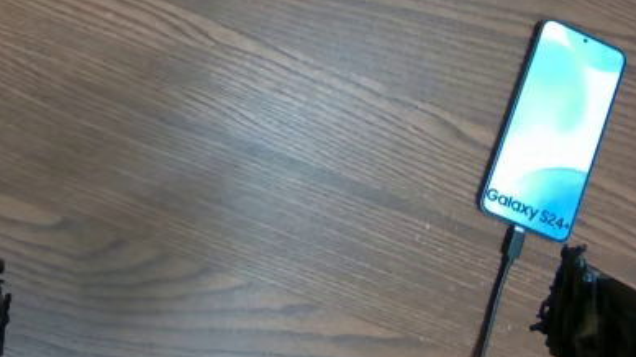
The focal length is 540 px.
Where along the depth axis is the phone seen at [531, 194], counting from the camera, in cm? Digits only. 39.3
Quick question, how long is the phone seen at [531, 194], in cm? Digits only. 15.5
